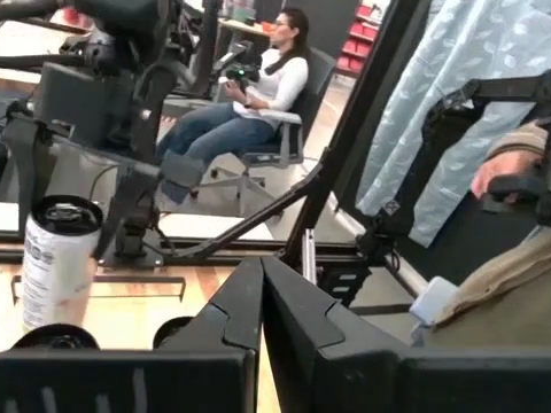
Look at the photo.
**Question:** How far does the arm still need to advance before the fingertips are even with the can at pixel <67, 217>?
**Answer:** 6.7 inches

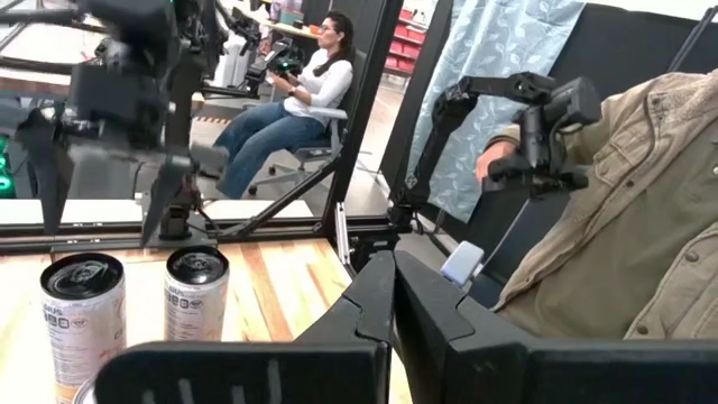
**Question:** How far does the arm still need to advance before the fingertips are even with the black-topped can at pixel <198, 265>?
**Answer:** 7.9 inches

